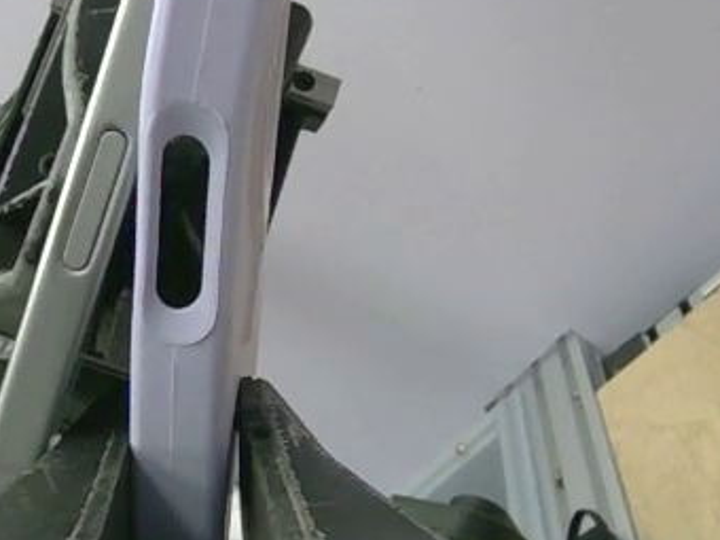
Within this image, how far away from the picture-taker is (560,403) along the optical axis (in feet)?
2.331

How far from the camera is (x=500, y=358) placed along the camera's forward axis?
2.539 feet

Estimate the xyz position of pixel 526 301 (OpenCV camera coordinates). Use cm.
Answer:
(12.4, 2.5, 74.4)

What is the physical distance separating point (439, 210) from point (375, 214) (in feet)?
0.156

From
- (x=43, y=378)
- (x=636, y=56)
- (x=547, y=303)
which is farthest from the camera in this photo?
(x=547, y=303)

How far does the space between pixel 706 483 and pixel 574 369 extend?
0.180m

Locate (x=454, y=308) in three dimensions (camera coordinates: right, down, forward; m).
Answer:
(0.070, 0.030, 0.754)

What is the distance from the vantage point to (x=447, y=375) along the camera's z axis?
788 mm

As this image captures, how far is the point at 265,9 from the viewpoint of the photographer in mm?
103

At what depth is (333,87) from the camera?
0.253m

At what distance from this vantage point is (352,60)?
662 millimetres

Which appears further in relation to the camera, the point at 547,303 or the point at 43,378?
the point at 547,303

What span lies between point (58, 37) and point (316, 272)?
536 mm

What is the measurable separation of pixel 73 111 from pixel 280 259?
1.829ft

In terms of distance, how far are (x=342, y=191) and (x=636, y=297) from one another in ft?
0.765

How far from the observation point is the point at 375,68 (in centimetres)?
66.4

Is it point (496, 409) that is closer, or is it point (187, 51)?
point (187, 51)

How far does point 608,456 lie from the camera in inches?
24.84

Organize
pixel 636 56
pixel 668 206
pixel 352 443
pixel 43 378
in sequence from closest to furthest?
pixel 43 378 < pixel 636 56 < pixel 668 206 < pixel 352 443

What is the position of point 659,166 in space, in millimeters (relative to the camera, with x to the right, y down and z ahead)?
(201, -71, 679)

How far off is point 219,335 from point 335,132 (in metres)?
0.593

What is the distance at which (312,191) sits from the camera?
0.717m

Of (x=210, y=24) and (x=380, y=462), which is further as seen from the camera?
(x=380, y=462)
